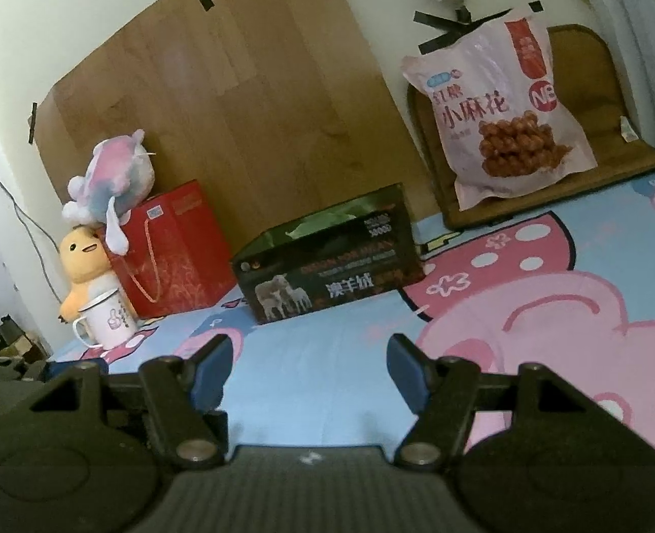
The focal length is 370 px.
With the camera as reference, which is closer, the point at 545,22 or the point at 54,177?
the point at 545,22

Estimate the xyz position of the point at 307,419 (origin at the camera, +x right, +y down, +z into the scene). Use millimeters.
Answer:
(-14, 111, 261)

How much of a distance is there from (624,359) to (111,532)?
25.2 cm

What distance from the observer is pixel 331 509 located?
0.045 meters

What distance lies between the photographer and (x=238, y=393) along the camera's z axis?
32.2cm

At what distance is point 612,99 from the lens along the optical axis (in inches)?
17.62

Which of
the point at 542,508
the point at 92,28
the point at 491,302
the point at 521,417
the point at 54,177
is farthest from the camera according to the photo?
the point at 54,177

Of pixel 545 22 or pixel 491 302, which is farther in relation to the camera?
pixel 545 22

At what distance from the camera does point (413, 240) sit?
14.47 inches

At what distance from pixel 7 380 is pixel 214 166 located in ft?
1.745

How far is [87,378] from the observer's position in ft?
0.241

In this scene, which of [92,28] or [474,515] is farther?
[92,28]

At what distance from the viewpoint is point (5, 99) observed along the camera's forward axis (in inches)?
24.96

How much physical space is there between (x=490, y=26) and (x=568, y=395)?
0.530 metres

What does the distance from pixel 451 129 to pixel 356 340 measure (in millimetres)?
322

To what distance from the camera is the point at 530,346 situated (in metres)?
0.227

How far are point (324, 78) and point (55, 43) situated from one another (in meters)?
0.628

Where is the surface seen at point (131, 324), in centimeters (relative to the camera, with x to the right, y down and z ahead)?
(-34.1, 10.4, 59.5)

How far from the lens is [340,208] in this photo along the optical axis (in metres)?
0.489

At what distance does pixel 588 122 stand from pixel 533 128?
0.164 metres

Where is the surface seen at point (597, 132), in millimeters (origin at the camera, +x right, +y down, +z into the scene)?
(431, -204, 459)

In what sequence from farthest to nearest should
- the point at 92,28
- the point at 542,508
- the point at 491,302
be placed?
the point at 92,28 → the point at 491,302 → the point at 542,508

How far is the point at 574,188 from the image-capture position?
38.3cm
